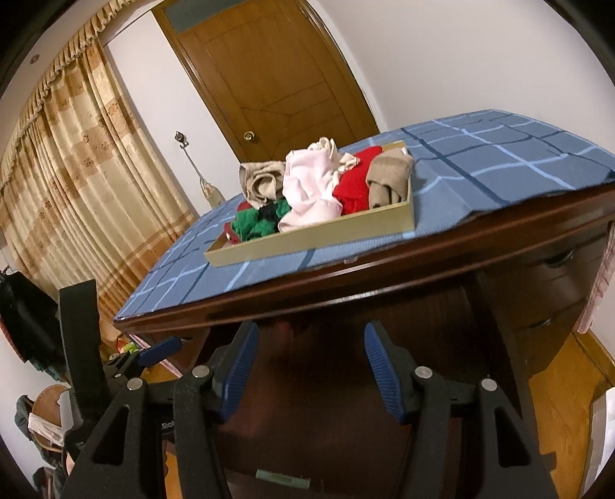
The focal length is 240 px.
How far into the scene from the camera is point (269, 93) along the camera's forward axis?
1178mm

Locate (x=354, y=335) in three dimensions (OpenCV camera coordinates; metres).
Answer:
(0.065, 0.105, 0.339)

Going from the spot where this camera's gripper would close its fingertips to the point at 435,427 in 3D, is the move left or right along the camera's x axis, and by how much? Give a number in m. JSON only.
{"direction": "right", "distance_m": 0.035}

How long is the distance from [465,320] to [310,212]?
0.248 m

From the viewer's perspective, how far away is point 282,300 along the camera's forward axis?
0.264m

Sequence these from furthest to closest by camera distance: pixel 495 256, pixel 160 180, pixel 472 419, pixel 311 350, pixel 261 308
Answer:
pixel 160 180
pixel 311 350
pixel 261 308
pixel 495 256
pixel 472 419

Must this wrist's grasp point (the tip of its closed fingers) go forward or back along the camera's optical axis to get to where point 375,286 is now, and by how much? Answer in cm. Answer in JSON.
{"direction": "forward", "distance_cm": 10.6}

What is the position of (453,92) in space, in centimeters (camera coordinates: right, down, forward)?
(55.1, -67.0, 60.8)

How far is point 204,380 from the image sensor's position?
0.232ft

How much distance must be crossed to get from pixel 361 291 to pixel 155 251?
1721mm

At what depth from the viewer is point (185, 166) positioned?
1.339 metres

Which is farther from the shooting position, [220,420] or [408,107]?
[408,107]

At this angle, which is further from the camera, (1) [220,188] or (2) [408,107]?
(1) [220,188]

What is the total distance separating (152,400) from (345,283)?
7.68 inches

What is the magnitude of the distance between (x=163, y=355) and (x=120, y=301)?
6.963ft

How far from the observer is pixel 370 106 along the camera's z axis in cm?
130.4

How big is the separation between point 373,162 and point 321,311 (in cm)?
26.2

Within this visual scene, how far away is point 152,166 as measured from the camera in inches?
46.88

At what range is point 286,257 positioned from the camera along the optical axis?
275mm

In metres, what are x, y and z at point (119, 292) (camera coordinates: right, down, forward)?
(-1.689, 0.242, 1.566)

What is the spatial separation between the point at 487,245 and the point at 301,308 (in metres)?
0.213

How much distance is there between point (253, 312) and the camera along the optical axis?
29.1cm

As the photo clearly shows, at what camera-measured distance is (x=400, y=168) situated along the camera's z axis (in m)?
0.220

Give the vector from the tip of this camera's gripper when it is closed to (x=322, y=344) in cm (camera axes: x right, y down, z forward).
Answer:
(1.6, 8.7, 22.3)

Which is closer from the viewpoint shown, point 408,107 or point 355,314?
point 355,314

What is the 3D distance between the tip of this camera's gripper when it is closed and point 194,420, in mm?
85

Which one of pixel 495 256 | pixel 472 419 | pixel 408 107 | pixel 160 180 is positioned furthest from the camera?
pixel 160 180
